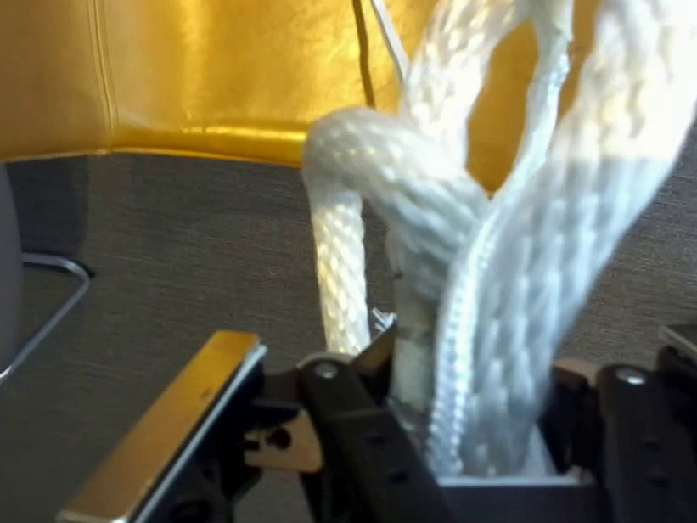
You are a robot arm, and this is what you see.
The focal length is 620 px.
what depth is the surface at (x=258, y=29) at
48.2cm
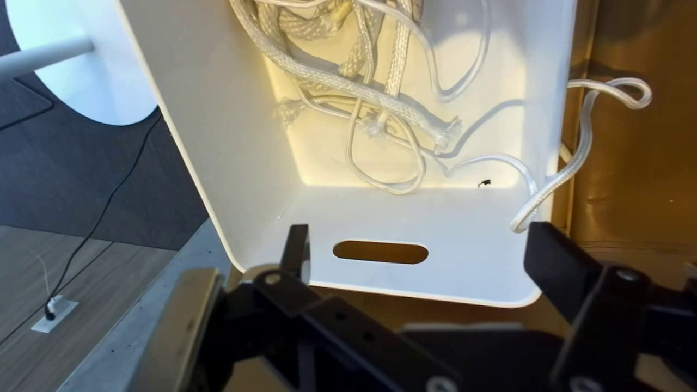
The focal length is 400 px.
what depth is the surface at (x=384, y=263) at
37.6cm
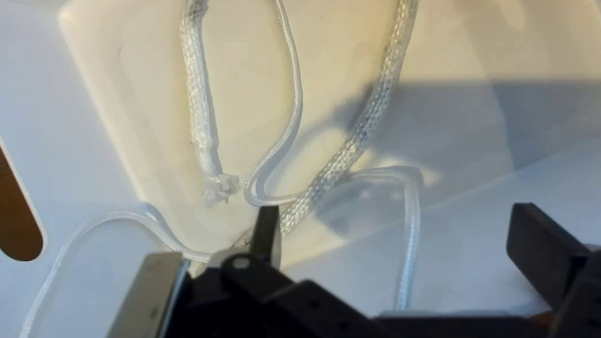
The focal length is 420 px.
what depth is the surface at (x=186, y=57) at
32.4cm
